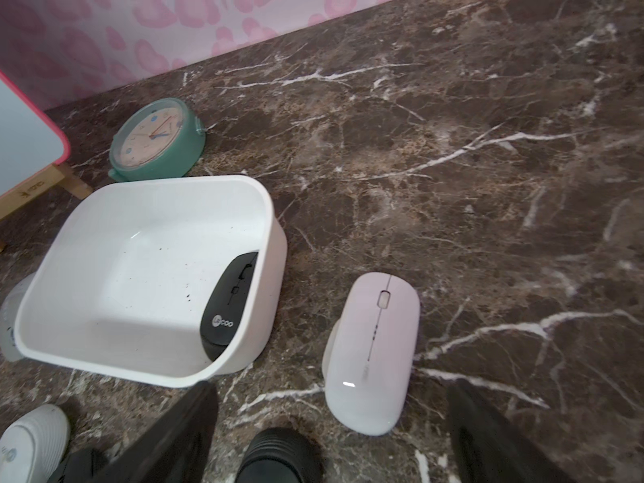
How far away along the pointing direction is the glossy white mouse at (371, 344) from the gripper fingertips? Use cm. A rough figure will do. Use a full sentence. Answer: Ignoring sideways offset, the glossy white mouse at (371, 344) is ahead of the fingertips along the approach axis by 8 centimetres.
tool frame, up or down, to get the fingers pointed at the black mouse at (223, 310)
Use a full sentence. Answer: To aim directly at the black mouse at (223, 310), the end effector must shift, in its own frame, down.
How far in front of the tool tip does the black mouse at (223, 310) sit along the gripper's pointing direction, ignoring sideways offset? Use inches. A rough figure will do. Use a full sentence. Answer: The along-axis distance from the fingertips to the black mouse at (223, 310) works out to 5 inches.
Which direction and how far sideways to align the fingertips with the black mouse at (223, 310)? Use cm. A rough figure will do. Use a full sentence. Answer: The side offset from the fingertips to the black mouse at (223, 310) works out to 9 centimetres to the left.
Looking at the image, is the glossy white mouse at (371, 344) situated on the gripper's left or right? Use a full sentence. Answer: Relative to the gripper, the glossy white mouse at (371, 344) is on the right.
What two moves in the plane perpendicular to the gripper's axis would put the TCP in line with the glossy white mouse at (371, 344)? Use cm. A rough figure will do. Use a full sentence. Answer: To line the gripper up with the glossy white mouse at (371, 344) in its own frame, it should move 3 centimetres to the right and 6 centimetres down.
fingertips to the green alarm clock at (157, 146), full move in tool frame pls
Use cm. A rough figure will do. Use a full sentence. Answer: Measured from the fingertips in the gripper's own frame, the green alarm clock at (157, 146) lies 23 centimetres to the left, 3 centimetres up and 30 centimetres forward.
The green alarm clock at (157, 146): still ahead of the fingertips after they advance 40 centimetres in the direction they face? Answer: No
